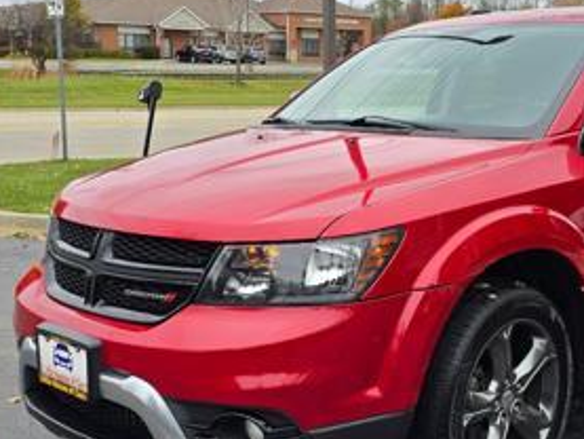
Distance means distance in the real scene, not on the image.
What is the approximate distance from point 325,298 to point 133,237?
2.22 feet

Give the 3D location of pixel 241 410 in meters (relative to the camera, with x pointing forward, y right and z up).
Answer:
(2.64, -0.14, -0.54)

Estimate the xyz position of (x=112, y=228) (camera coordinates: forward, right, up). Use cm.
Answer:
(301, -56, -3)

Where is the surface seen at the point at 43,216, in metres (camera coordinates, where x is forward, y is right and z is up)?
(8.89, -2.27, 0.03)

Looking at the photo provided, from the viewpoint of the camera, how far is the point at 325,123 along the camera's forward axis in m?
4.01

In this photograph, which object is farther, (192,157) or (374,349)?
(192,157)

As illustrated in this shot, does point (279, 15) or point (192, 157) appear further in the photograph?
point (279, 15)

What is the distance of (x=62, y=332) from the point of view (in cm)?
302

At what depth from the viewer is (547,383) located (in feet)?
10.8

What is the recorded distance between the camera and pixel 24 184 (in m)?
10.7

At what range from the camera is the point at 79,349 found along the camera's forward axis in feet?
9.65

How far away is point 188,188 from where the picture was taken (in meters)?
3.07

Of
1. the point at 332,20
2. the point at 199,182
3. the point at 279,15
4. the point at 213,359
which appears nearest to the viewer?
the point at 213,359

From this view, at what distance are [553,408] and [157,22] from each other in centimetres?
7688

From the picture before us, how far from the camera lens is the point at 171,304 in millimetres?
2821

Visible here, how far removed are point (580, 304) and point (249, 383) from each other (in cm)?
144

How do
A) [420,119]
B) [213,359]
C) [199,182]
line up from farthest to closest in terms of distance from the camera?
[420,119], [199,182], [213,359]

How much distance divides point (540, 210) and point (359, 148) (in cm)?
70

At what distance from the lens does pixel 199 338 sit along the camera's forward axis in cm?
266

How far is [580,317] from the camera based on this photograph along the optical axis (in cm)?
341

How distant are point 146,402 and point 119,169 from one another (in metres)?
1.19

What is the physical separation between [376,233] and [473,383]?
2.40 feet

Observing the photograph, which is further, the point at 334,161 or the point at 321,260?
the point at 334,161
